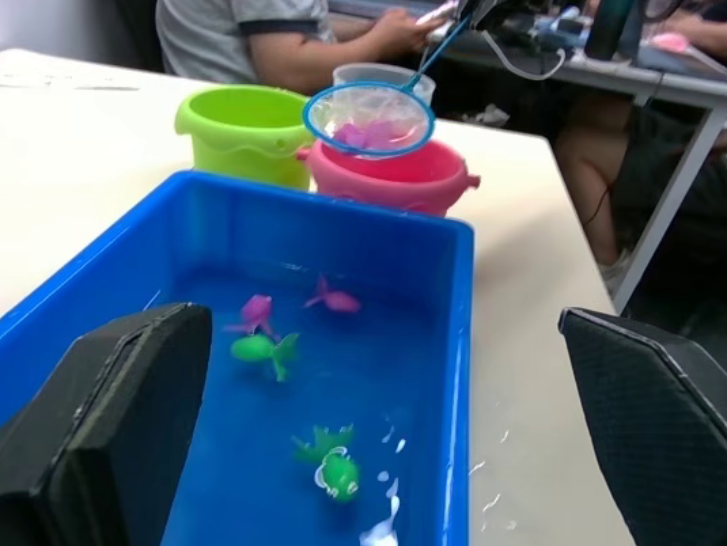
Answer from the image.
Input: please estimate depth for the point at column 280, row 59
A) 0.24 m
B) 0.87 m
C) 0.46 m
Output: B
Input: How far off is the point at column 567, row 272 from whoever took this picture?
A) 0.44 m
B) 0.24 m
Output: A
Input: Depth difference? the point at column 564, row 279 vs. the point at column 69, row 370.
A) 0.36 m
B) 0.70 m
Output: A
Input: what depth is the point at column 148, row 35 at
A) 2.77 m
B) 0.93 m
C) 0.54 m
D) 1.61 m
Output: B
Input: Tell me the distance from the camera to the point at column 439, row 262.
A) 0.21 m
B) 0.48 m
C) 0.32 m
Output: C
Input: Please determine how far apart the point at column 148, row 35 and the point at column 564, row 279 are.
A) 0.45 m
B) 0.84 m
Output: B
Input: Say whether the point at column 682, row 531 is located less than 0.05 m from the camera that shot this.
A) No
B) Yes
Output: A
